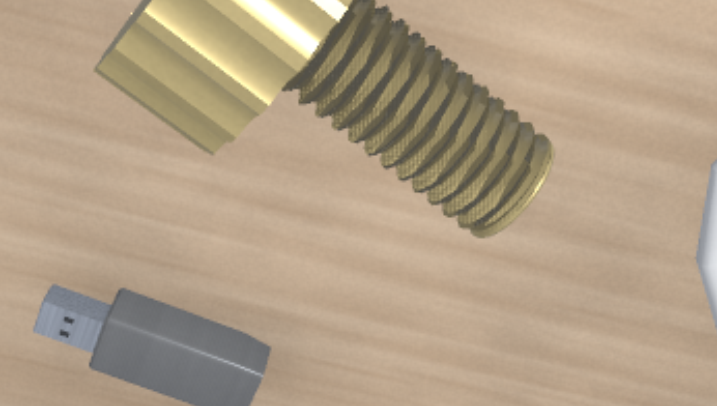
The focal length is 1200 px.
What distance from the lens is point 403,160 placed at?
18.0 cm

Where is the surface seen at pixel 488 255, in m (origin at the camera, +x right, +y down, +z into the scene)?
(0.024, 0.010, 0.225)

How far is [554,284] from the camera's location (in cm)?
22.7

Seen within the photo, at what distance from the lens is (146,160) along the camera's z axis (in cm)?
22.2

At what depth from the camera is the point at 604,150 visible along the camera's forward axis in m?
0.211

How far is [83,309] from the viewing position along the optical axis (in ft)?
0.762

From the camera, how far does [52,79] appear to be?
0.708 feet

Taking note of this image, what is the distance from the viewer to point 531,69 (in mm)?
205

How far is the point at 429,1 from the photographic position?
0.201 m
